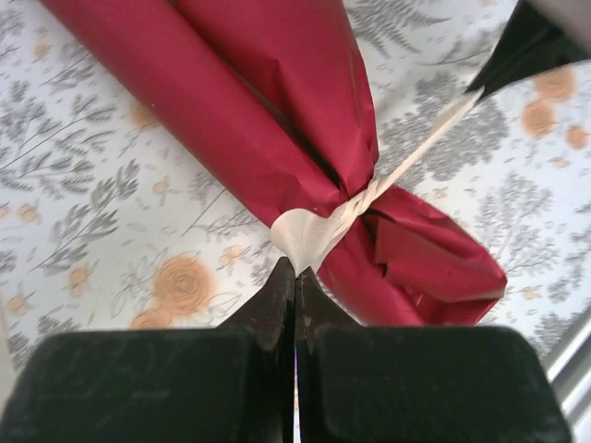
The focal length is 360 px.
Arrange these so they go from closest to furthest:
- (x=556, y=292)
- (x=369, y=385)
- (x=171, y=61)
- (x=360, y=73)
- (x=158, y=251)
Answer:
(x=369, y=385) < (x=171, y=61) < (x=360, y=73) < (x=158, y=251) < (x=556, y=292)

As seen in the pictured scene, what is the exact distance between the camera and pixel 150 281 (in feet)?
0.905

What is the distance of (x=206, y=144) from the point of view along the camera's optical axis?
0.235 meters

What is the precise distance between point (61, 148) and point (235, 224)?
0.150 m

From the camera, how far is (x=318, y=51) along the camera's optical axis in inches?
9.31

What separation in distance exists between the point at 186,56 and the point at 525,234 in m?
0.298

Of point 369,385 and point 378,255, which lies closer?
point 369,385

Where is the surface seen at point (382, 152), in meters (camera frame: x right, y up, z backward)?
(0.075, 0.058, -0.300)

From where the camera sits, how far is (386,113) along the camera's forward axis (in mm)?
304

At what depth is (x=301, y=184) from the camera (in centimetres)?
23.0

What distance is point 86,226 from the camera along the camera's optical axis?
27.6cm

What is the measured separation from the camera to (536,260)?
30.1 centimetres

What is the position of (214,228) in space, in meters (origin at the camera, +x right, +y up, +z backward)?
(-0.061, -0.005, -0.284)

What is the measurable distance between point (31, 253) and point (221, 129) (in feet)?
0.585

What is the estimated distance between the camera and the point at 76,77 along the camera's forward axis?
0.944ft

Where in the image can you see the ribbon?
[319, 231]

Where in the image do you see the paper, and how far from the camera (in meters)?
(259, 111), 0.235 meters

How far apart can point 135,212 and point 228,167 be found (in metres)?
0.095

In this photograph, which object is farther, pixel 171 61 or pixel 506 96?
pixel 506 96
